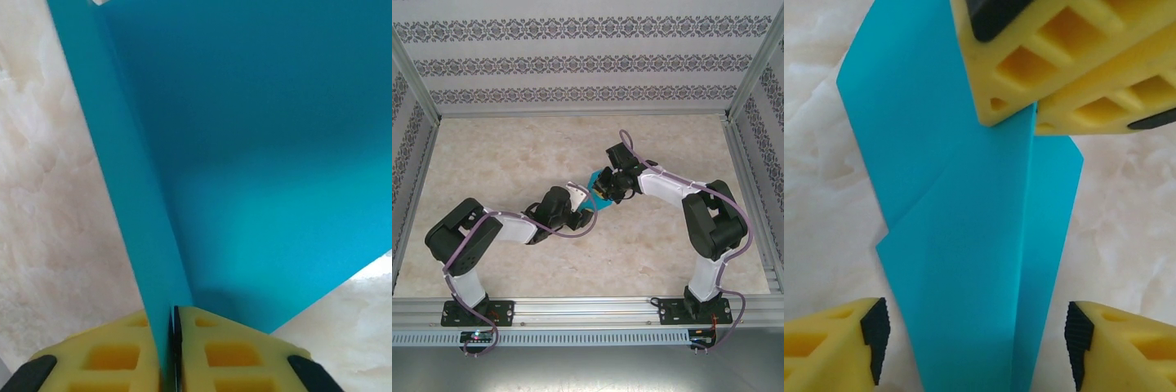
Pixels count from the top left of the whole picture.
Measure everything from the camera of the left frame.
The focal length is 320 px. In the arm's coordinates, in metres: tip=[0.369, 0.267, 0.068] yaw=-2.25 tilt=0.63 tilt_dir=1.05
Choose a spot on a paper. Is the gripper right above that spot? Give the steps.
Paper: at (277, 163)
Where the gripper would land: (246, 234)
Gap right in the picture ≈ 0.007 m
Gap up in the picture ≈ 0.033 m
Picture right, in the arm's axes = (cos(yaw), sin(yaw)) = (cos(-2.25), sin(-2.25)) = (-0.628, -0.778)
Picture up, in the arm's axes = (-sin(yaw), cos(yaw)) = (0.778, -0.628)
Move = gap right × picture right + gap up × picture up = 0.007 × (-0.628, -0.778) + 0.033 × (0.778, -0.628) = (0.021, -0.026) m
New position = tip + move = (0.369, 0.267) + (0.021, -0.026) = (0.390, 0.241) m
Distance to move = √(0.021² + (-0.026)²) = 0.033 m
Lined up (within 0.02 m)? 0.033 ≥ 0.02, so no
